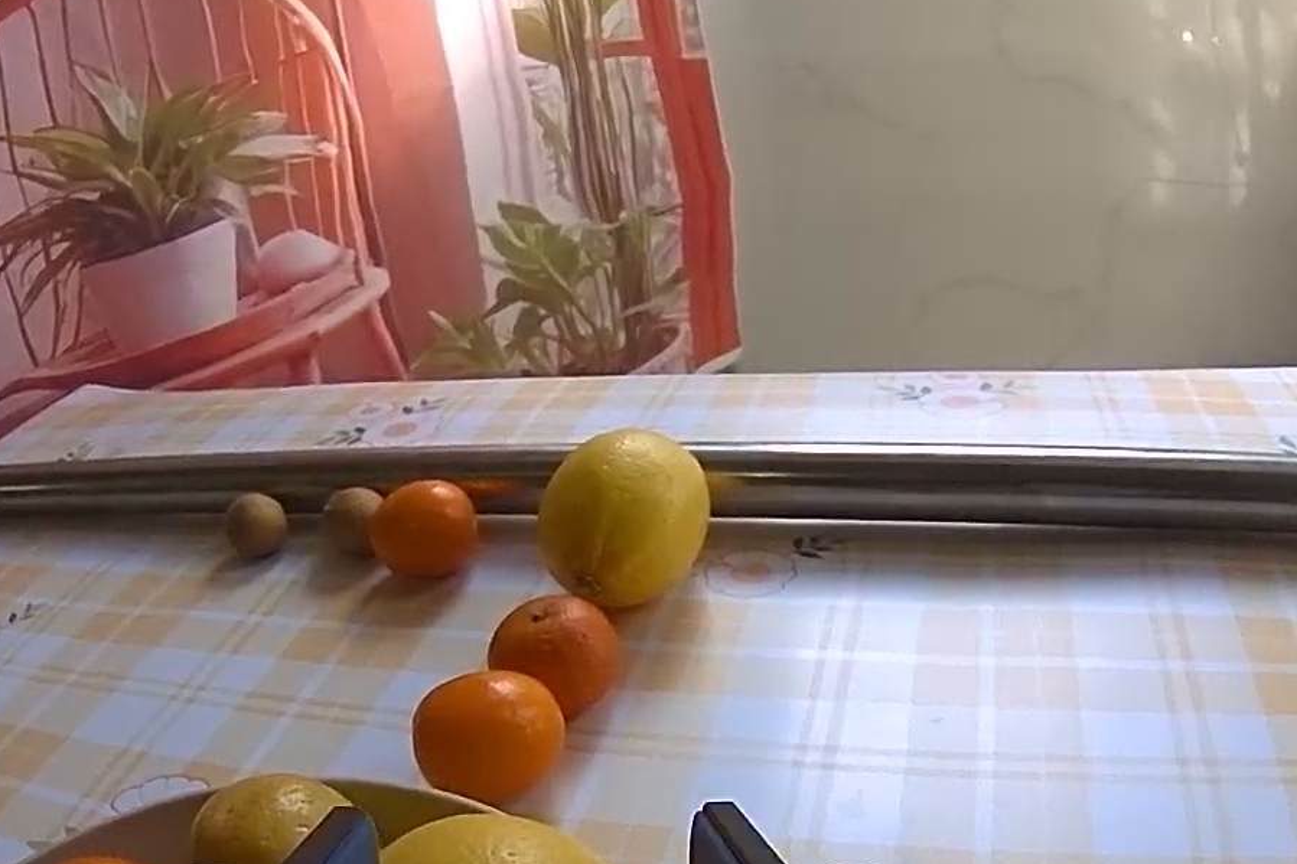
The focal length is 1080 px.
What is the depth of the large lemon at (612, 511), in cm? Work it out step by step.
Real size ≈ 5.2 cm
Opposite edges: (552, 478), (696, 557)
Size in the image = √((696 - 552)² + (557 - 478)²) = 164 px
Distance = focal length · real size / size in the image = 1080 · 5.2 / 164 = 34.2 cm
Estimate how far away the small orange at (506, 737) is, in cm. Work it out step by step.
Real size ≈ 4.0 cm
Opposite edges: (411, 737), (563, 737)
Size in the image = 563 - 411 = 152 px
Distance = focal length · real size / size in the image = 1080 · 4.0 / 152 = 28.4 cm
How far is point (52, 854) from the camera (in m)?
0.255
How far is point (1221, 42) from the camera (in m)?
1.047
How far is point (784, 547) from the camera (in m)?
0.374
